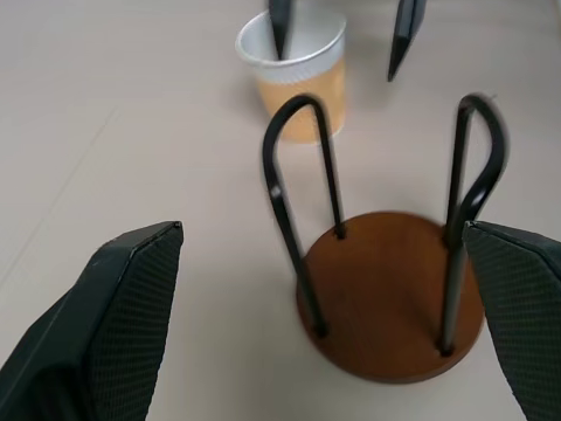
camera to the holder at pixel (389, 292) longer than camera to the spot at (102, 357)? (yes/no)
Yes
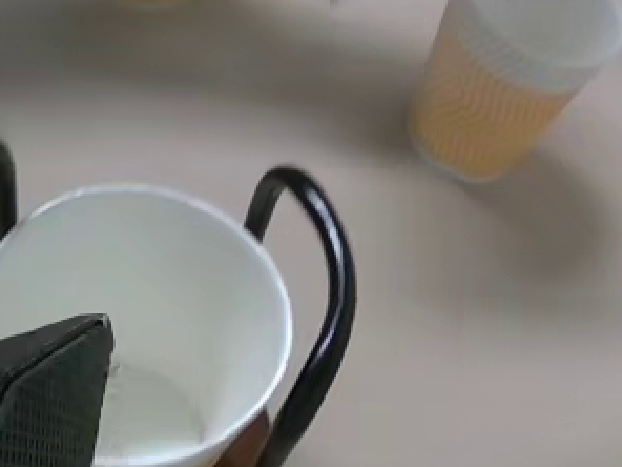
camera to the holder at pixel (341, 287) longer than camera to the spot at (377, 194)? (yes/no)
No
